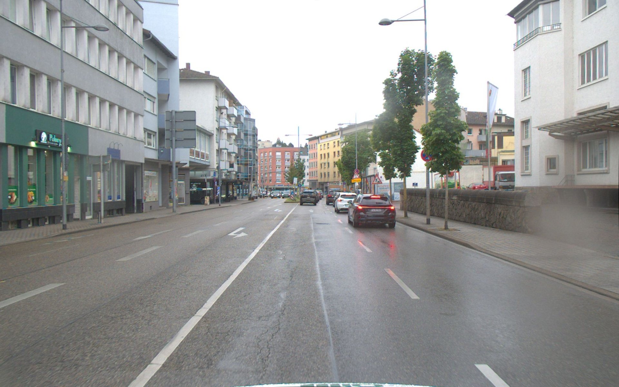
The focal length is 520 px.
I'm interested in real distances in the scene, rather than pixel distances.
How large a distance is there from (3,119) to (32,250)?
867cm

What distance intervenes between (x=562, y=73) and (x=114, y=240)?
103 ft

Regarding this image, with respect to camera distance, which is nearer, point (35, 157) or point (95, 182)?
point (35, 157)

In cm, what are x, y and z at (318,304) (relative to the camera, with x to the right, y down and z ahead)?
(6, 155, 740)

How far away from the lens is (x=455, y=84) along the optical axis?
20.0 meters

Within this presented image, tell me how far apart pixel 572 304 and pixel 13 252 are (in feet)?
49.5

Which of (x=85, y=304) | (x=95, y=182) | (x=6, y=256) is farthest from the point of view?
(x=95, y=182)

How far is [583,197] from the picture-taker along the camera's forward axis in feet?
113

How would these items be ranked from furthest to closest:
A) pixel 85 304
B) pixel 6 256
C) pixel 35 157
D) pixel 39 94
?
pixel 35 157, pixel 39 94, pixel 6 256, pixel 85 304

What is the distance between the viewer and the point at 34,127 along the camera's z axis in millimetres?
23815

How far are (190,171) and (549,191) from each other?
1475 inches

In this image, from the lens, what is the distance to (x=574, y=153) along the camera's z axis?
118 ft

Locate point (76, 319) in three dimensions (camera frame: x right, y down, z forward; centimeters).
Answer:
(-285, 147, 623)

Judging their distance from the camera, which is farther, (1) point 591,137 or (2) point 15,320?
(1) point 591,137

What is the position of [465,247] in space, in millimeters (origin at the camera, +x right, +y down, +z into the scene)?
(4415, 1591, 15195)

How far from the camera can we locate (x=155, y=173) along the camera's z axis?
43.2m

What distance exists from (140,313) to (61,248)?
35.2 feet

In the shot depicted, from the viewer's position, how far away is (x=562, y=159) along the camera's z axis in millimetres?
36063

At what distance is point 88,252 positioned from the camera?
14.4 m

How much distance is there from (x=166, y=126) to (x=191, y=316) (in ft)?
126

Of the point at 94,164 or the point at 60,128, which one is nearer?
the point at 60,128

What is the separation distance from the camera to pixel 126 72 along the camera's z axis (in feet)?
118

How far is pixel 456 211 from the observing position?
25356 mm
